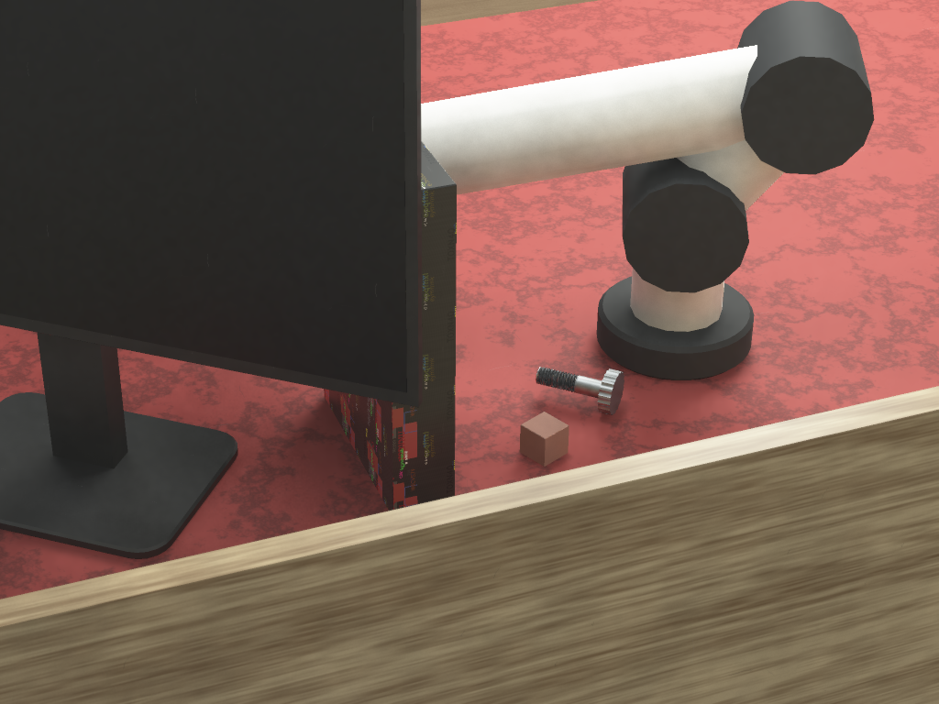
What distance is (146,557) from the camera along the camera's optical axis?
1.484m

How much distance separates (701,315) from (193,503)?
0.480 meters

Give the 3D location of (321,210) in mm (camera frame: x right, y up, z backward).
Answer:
(-104, 99, -1359)

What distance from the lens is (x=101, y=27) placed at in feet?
4.393

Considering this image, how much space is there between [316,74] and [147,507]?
409 millimetres

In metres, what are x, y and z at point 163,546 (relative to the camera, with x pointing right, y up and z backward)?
(-0.235, -0.150, -1.488)

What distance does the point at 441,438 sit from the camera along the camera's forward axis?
1506 millimetres

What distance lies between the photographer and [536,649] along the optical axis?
3.439 ft

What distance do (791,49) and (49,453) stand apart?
2.249 ft

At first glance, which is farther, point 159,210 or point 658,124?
point 658,124

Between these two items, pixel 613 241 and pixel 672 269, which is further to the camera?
pixel 613 241

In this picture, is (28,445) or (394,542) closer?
(394,542)

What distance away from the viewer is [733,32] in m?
2.348

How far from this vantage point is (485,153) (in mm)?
1600

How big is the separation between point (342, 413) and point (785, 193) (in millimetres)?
611

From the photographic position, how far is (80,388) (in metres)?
1.533

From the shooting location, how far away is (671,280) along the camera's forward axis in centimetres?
165.8

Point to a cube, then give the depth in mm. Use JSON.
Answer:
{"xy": [544, 438], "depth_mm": 1578}
